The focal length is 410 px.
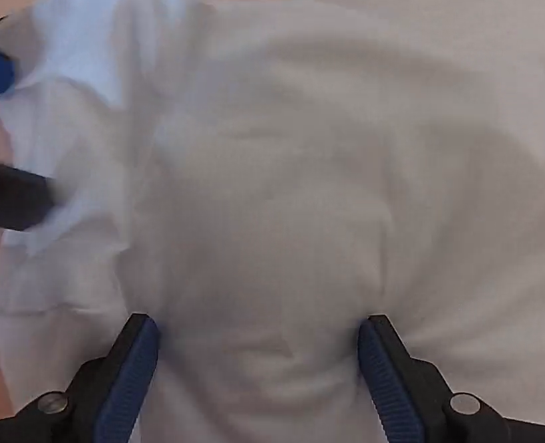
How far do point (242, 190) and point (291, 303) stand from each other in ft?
0.133

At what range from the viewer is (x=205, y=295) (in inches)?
5.15

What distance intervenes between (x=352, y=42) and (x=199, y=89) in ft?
0.222

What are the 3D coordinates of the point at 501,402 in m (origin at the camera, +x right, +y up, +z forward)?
(0.082, -0.064, 0.119)

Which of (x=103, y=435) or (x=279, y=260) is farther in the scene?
(x=279, y=260)

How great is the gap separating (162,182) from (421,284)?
0.316 ft

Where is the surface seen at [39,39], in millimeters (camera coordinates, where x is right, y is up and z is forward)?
(-102, 81, 148)

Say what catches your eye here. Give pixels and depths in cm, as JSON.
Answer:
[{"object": "shirt", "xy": [395, 151], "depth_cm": 14.7}]

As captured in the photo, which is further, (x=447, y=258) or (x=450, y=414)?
(x=447, y=258)

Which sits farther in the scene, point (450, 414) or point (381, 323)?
point (381, 323)

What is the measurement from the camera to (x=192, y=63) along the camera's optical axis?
6.02 inches

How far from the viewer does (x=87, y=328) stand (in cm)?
11.9

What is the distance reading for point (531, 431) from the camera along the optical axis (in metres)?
0.070

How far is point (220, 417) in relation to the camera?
12.0cm

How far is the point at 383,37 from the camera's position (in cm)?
16.5

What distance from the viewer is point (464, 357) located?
0.125 metres

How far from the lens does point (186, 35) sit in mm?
154

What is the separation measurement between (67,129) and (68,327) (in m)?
0.071
